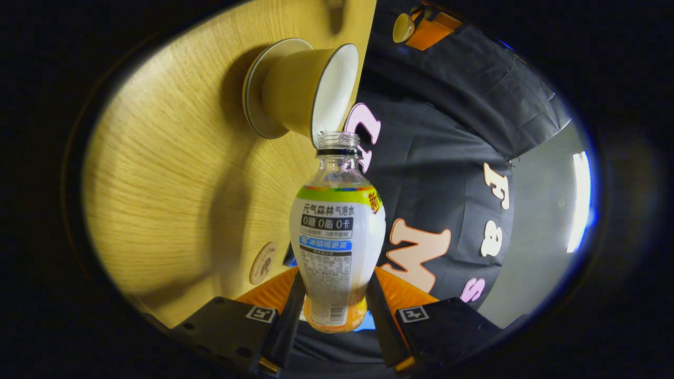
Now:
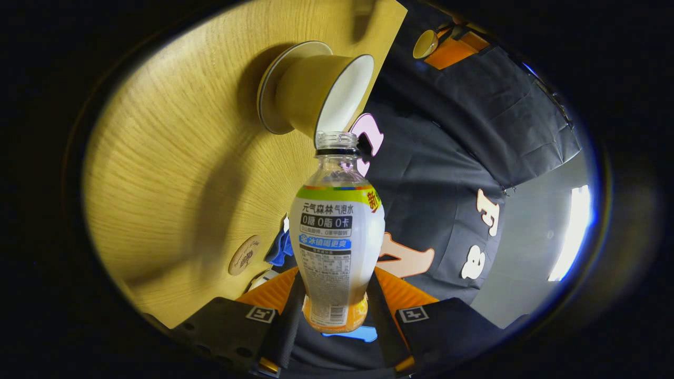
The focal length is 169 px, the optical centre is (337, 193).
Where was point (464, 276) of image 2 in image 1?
[484, 253]
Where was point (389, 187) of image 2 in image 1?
[394, 173]
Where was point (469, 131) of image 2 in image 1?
[464, 107]
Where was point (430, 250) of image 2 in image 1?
[447, 231]
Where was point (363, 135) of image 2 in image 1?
[360, 125]
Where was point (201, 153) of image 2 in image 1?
[197, 172]
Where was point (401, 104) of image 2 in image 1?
[391, 89]
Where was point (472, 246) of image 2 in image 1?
[487, 222]
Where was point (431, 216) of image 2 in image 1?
[441, 196]
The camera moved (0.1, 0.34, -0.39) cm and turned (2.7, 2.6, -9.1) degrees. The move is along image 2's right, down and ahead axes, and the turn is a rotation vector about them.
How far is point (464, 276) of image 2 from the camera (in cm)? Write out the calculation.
Match in image 1: (484, 253)
Lens distortion: too large to triangulate
Depth by eye ≈ 67.0 cm
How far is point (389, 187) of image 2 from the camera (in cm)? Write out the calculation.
Match in image 1: (394, 173)
Lens distortion: small
With the camera's turn undone = (394, 173) rotated by (-2.7, -2.6, 9.1) degrees = (387, 190)
Parallax in y = 190 - 187 = 3 px, too small to triangulate
Depth by eye ≈ 73.1 cm
